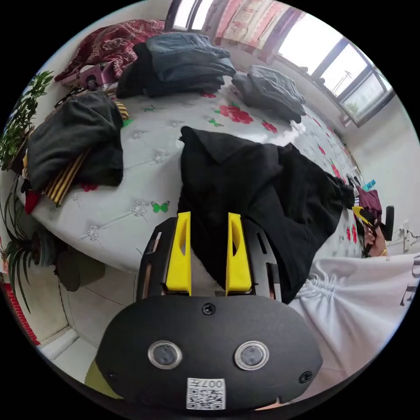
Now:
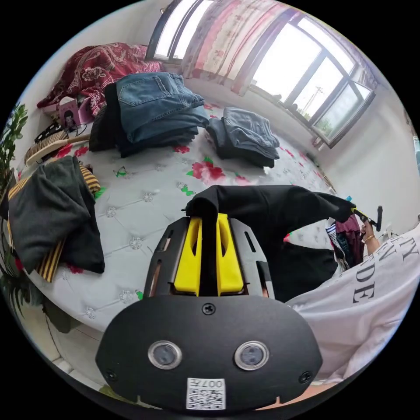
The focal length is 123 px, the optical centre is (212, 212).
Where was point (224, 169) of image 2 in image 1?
[251, 114]
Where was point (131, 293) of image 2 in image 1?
[145, 205]
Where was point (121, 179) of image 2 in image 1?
[149, 112]
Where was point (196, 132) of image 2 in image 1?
[222, 83]
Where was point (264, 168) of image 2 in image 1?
[291, 122]
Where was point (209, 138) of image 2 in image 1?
[235, 90]
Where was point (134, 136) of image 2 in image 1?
[164, 75]
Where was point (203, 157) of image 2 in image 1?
[229, 103]
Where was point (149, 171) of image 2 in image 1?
[177, 107]
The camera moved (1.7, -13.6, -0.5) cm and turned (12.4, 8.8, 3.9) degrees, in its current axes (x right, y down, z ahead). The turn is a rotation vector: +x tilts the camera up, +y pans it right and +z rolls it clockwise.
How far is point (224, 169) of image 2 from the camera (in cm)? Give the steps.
In image 1: (251, 114)
Lens distortion: too large to triangulate
Depth by eye ≈ 51.3 cm
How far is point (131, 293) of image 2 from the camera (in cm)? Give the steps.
In image 1: (145, 205)
Lens distortion: too large to triangulate
Depth by eye ≈ 19.9 cm
